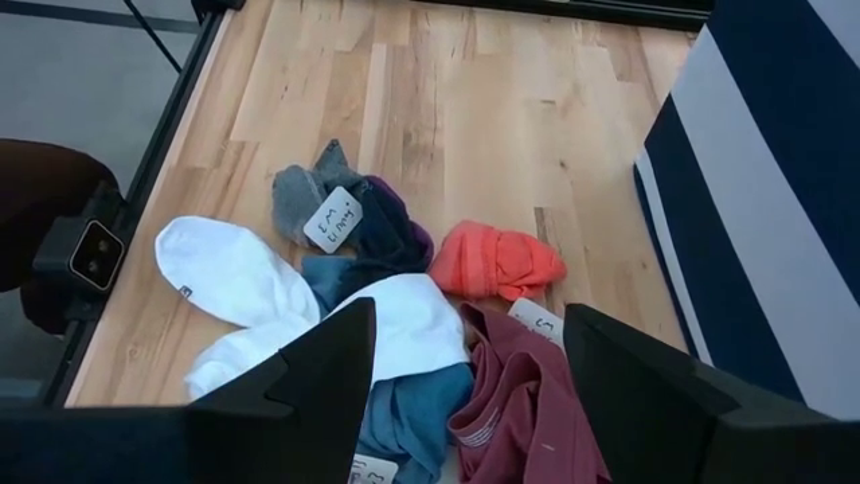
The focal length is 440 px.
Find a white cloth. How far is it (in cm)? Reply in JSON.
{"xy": [222, 268], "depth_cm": 35.5}
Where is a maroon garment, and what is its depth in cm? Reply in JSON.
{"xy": [520, 429], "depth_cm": 27.0}
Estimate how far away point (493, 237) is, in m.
0.371
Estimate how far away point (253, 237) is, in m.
0.374
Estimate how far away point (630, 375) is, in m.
0.078
